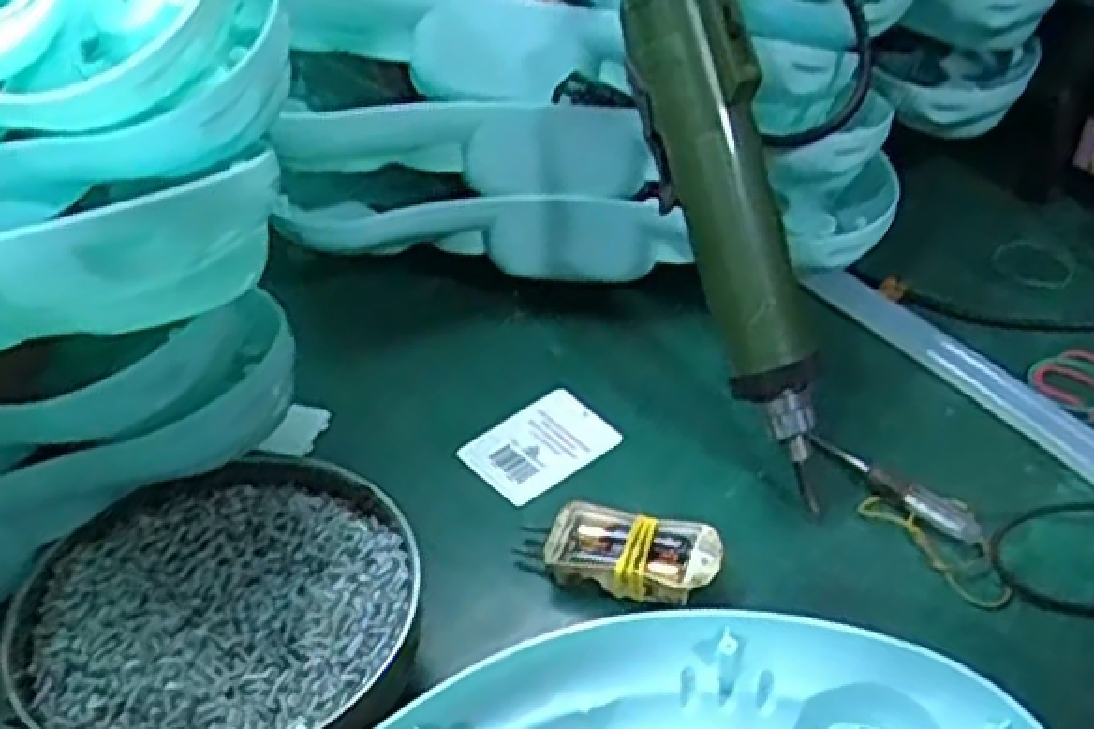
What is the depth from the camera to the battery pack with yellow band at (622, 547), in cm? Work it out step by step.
Edges: (544, 540), (719, 572)
True size across the line of sight: about 8.0 cm
Size in pixels = sqrt((719 - 544)^2 + (572 - 540)^2) = 178 px
Focal length: about 1060 px
Distance = focal length * true size / size in pixels = 1060 * 8.0 / 178 = 47.6 cm
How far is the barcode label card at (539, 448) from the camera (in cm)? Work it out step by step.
Edges: (484, 483), (595, 413)
True size across the line of sight: about 6.6 cm
Size in pixels = sqrt((595 - 484)^2 + (483 - 413)^2) = 131 px
Distance = focal length * true size / size in pixels = 1060 * 6.6 / 131 = 53.4 cm
